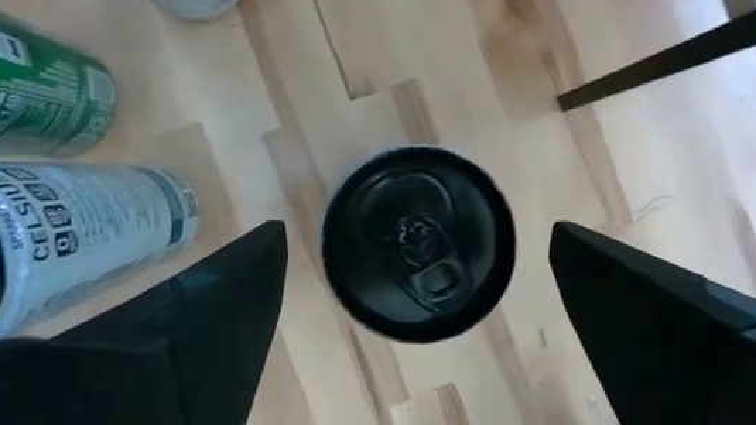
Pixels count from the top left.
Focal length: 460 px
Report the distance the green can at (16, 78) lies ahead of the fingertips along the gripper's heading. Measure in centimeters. around 8.8cm
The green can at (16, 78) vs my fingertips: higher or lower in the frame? higher
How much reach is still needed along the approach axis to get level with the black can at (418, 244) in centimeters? around 1.3cm
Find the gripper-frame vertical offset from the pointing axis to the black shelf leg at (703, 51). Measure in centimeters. up 3.7cm
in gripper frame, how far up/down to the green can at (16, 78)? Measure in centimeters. up 2.5cm
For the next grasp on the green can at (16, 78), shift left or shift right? left
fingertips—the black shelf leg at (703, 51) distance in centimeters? around 13.4cm
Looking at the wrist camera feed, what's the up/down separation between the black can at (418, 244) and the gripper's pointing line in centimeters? down 0.8cm
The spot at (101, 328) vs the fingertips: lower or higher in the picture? lower
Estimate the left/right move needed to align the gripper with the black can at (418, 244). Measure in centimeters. left 0.2cm
